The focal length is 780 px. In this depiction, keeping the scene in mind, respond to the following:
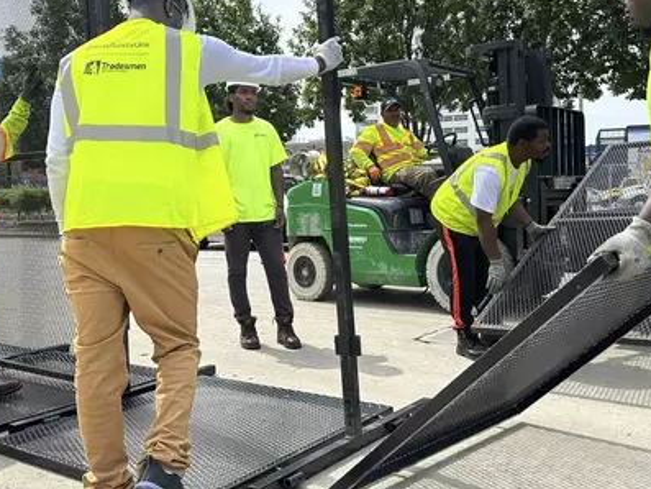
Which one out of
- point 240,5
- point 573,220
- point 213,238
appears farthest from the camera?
point 240,5

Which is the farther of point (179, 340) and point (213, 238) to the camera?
point (213, 238)

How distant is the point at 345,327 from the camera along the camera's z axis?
3.56 m

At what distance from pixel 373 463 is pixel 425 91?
502 cm

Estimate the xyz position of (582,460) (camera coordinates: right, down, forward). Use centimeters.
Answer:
(112, 94, 342)

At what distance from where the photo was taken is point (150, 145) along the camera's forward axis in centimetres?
275

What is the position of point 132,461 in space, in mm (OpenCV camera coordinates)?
(-863, 968, 3486)

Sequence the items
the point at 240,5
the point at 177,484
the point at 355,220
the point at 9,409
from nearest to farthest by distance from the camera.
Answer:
the point at 177,484 → the point at 9,409 → the point at 355,220 → the point at 240,5

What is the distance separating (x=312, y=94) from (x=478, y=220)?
41.3 ft

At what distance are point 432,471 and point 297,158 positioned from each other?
14.7 m

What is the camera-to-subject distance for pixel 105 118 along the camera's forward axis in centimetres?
273

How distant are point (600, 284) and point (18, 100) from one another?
12.0 ft

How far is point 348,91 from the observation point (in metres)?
10.3

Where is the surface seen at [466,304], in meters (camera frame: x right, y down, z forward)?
(1.00, 0.42, 5.54)

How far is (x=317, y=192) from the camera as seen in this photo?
8228mm

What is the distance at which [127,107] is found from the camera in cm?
273

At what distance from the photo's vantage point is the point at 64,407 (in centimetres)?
443

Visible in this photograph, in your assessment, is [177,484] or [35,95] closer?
[177,484]

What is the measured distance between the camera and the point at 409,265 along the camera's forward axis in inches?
286

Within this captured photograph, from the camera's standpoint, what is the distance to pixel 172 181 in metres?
2.78

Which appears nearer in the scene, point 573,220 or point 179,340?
point 179,340

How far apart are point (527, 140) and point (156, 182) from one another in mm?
3020

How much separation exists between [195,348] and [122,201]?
2.03ft
